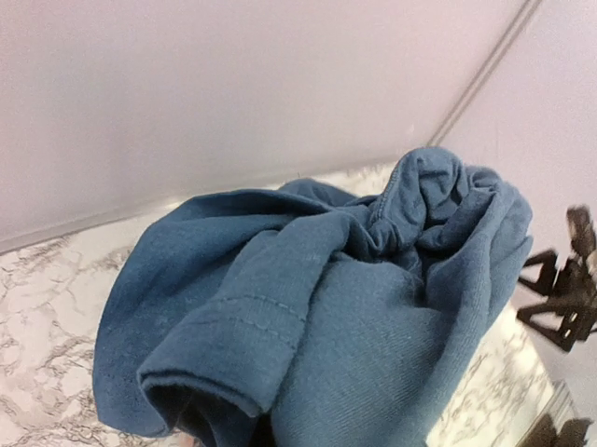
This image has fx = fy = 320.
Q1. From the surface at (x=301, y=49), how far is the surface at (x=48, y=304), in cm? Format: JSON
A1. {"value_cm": 54.4}

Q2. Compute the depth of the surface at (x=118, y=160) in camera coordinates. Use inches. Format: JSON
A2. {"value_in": 16.2}

